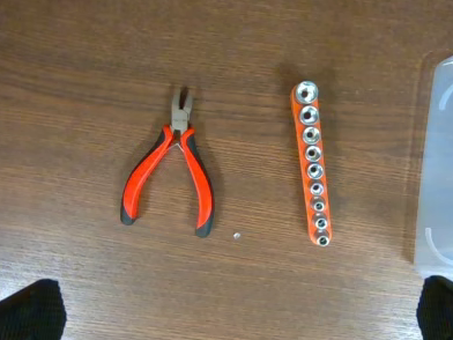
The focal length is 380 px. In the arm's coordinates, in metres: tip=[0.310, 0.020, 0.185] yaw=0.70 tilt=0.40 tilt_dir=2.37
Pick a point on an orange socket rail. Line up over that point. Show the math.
Orange socket rail: at (305, 104)
Where the gripper would land: (252, 193)
Error right in the image ≈ 0.037 m
Error up in the image ≈ 0.066 m
Image right, in the arm's axes = (cos(yaw), sin(yaw)) = (cos(0.70), sin(0.70)) = (0.765, 0.644)
Image up, in the arm's axes = (-sin(yaw), cos(yaw)) = (-0.644, 0.765)
Move = error right × image right + error up × image up = 0.037 × (0.765, 0.644) + 0.066 × (-0.644, 0.765) = (-0.014, 0.074) m
Goal = tip + move = (0.310, 0.020) + (-0.014, 0.074) = (0.296, 0.094) m
Length of the move = √((-0.014)² + 0.074²) = 0.075 m
Lined up before moving (within 0.02 m)? 0.075 ≥ 0.02, so no
